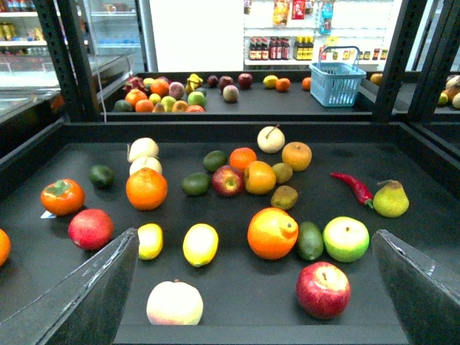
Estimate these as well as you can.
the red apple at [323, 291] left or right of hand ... right
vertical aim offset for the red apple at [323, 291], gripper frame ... down 29.8cm
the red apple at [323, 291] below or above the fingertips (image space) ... below
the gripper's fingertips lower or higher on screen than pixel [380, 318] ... higher
